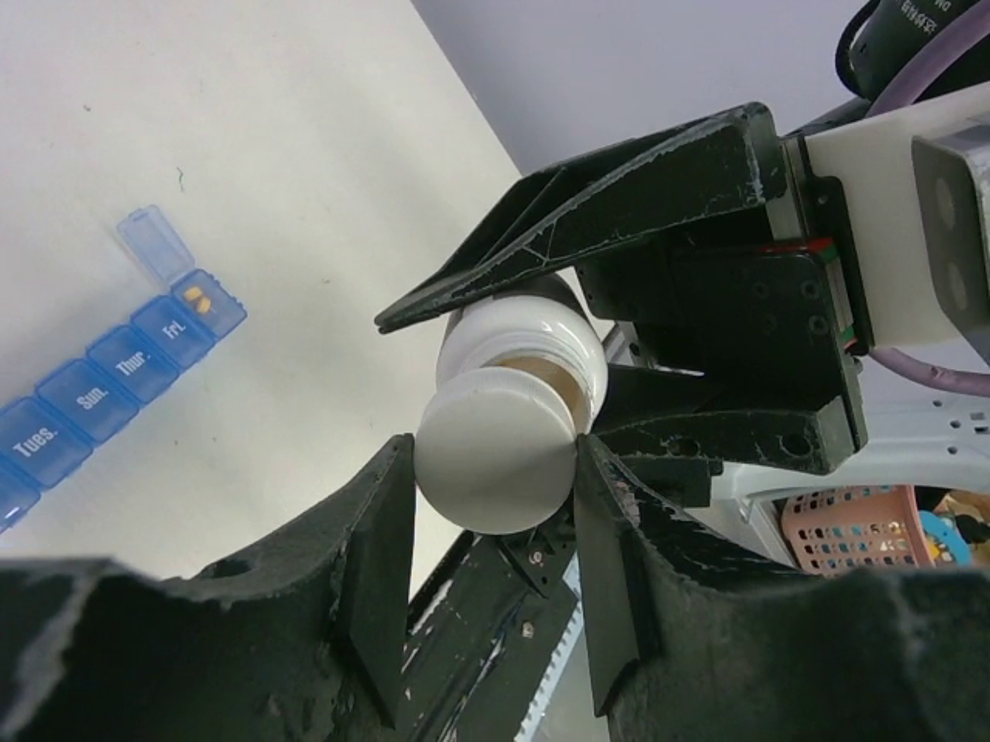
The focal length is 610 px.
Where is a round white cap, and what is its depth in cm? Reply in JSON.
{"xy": [497, 436], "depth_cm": 13.7}
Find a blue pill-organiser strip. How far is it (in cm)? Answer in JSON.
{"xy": [84, 402], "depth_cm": 28.5}
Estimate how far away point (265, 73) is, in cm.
45.9
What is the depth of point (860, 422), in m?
0.163
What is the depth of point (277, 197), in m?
0.429
